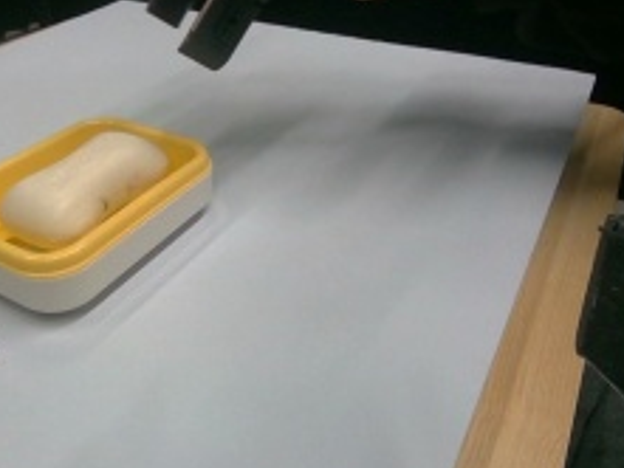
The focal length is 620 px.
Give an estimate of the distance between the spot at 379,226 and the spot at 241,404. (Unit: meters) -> 0.142 m
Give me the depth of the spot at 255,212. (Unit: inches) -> 13.6 in
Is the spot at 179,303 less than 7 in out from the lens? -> no
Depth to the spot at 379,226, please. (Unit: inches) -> 13.5 in
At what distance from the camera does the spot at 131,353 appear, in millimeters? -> 251 mm
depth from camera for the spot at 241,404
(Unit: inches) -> 9.3 in
